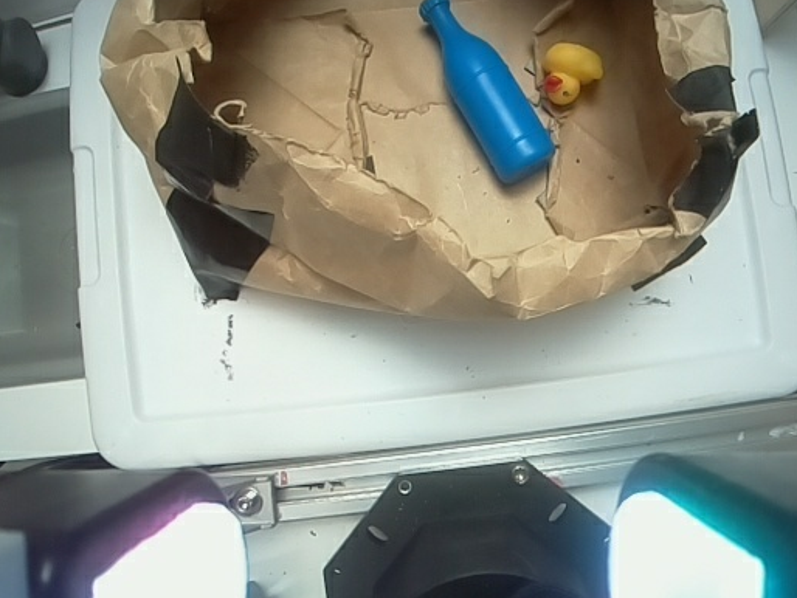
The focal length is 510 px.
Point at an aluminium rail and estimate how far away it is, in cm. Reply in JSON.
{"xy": [588, 462], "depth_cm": 28.1}
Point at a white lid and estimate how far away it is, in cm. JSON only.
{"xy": [448, 378], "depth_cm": 28.5}
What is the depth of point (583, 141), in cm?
29.2
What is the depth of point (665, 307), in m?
0.29
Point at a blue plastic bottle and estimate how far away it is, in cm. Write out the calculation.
Position in the image: (483, 85)
Endpoints: (453, 101), (508, 69)
Size in pixels = sqrt((508 - 453)^2 + (101 - 69)^2) = 64 px
Physical size: about 3.4 cm
Depth = focal length * physical size / size in pixels = 510 * 3.4 / 64 = 27.1 cm
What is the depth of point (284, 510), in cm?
28.1
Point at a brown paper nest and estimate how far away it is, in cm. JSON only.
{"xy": [448, 261], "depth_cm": 18.3}
